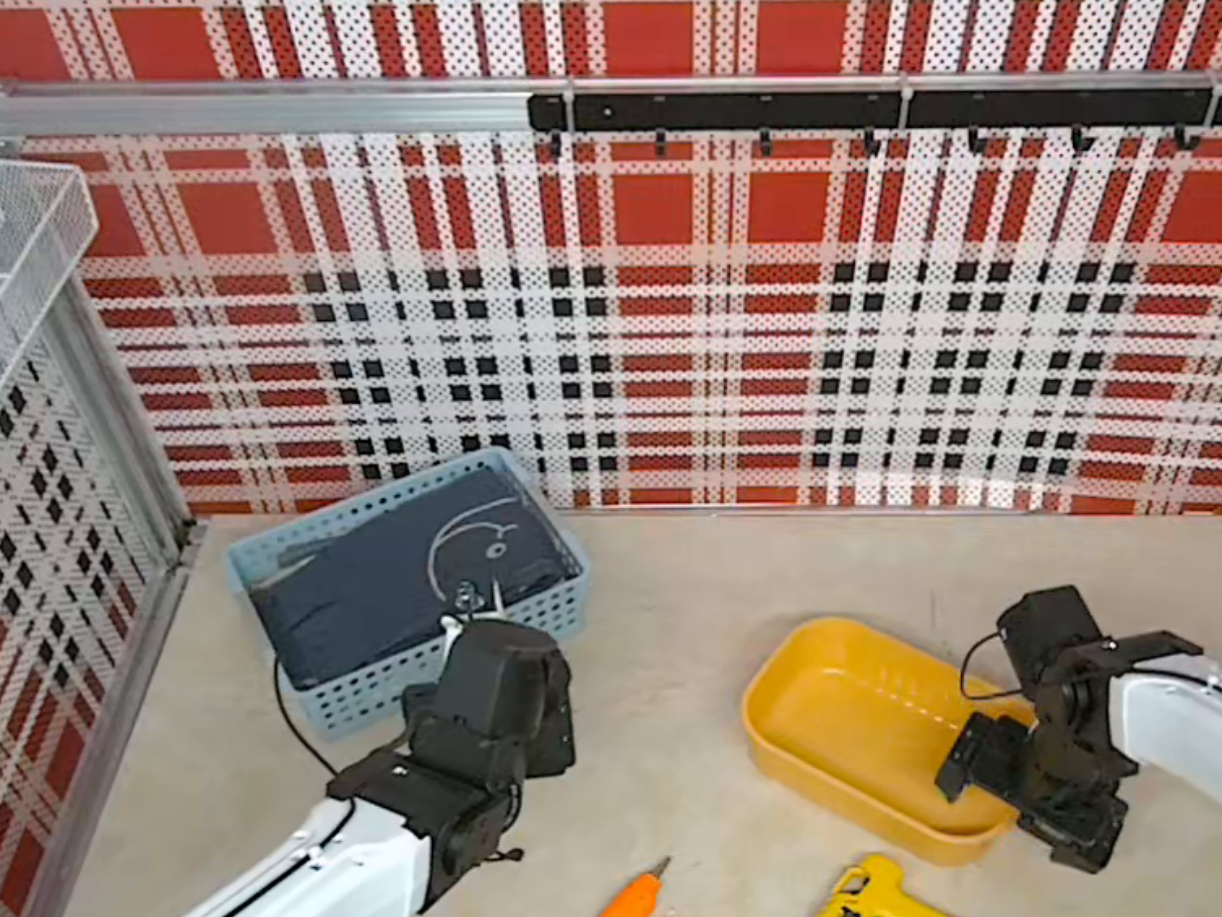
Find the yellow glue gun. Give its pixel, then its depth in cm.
(862, 899), 93.7 cm
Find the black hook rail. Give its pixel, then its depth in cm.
(761, 114), 89.9 cm
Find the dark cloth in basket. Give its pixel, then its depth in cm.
(404, 583), 111.6 cm
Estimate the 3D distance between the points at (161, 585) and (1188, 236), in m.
1.055
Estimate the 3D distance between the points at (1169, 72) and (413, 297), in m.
0.658
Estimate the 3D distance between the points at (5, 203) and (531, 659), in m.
0.608
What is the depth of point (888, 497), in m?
1.280
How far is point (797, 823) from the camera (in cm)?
101.5
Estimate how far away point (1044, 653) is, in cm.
80.6
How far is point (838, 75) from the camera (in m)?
0.920
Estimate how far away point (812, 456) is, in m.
1.260
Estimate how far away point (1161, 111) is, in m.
0.914
